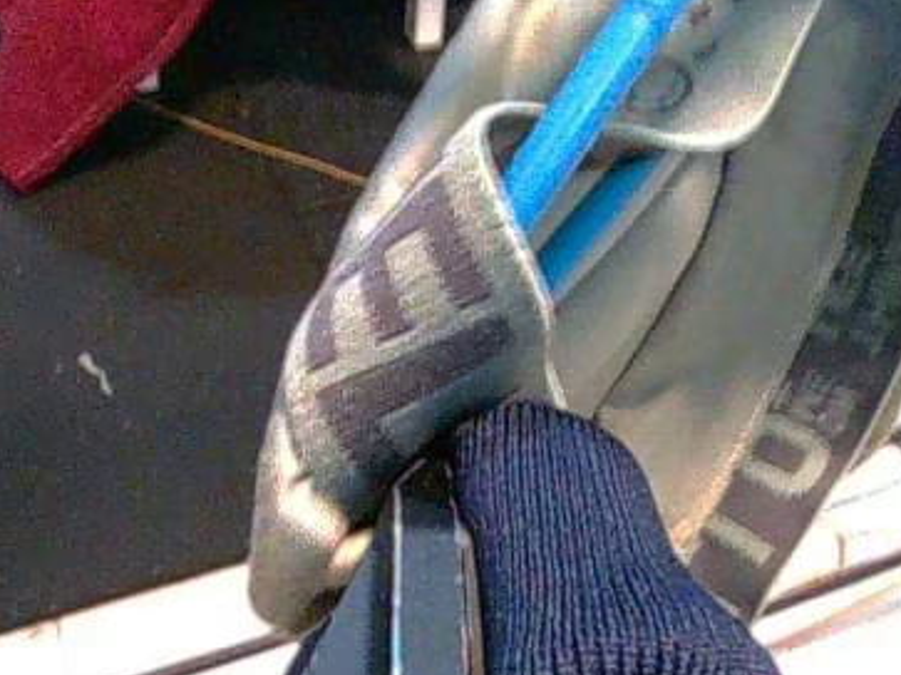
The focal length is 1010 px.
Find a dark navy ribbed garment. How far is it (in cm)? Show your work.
Position in the image: (601, 624)
Opposite edges: (484, 657), (746, 632)
Size in pixels = sqrt((746 - 484)^2 + (657 - 632)^2) = 263 px
True size ≈ 1.9 cm
Depth = focal length * true size / size in pixels = 1010 * 1.9 / 263 = 7.3 cm
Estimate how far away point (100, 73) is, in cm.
122.3
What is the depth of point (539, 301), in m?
0.088
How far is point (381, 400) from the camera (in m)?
0.099
